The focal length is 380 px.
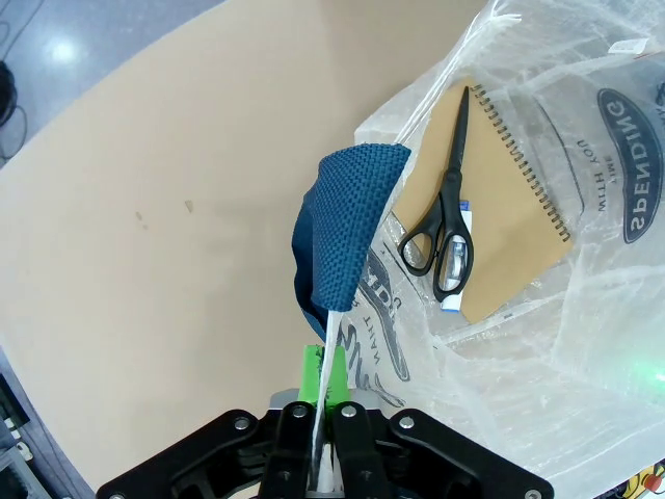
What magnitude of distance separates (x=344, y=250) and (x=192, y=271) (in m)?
0.286

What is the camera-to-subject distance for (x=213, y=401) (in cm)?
38.0

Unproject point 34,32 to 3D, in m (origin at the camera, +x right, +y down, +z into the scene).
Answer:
(-1.293, -1.002, 1.086)

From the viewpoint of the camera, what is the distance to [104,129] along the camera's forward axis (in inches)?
13.65

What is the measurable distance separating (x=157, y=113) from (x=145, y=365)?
271 millimetres

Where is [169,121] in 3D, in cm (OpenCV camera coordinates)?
(-16.0, -14.1, 35.0)

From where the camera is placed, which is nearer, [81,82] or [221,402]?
[221,402]

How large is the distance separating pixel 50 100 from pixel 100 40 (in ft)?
1.031

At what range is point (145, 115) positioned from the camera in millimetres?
348

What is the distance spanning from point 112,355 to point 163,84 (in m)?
0.302

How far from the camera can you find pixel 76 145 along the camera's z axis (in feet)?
1.136

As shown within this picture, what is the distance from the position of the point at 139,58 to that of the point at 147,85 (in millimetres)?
37

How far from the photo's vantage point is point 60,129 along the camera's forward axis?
34.3 centimetres

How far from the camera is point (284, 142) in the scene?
1.177 ft

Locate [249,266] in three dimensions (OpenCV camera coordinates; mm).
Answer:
(-74, 9, 369)

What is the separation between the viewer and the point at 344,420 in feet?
0.315

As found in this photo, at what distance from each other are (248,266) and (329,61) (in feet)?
0.738

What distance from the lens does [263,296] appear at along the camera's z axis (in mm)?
372

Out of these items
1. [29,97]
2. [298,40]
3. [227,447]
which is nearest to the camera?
[227,447]

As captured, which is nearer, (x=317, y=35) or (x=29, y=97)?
(x=317, y=35)

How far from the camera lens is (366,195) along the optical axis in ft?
0.378

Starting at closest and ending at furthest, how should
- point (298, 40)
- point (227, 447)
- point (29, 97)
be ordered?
point (227, 447), point (298, 40), point (29, 97)

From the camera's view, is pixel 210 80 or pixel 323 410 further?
pixel 210 80
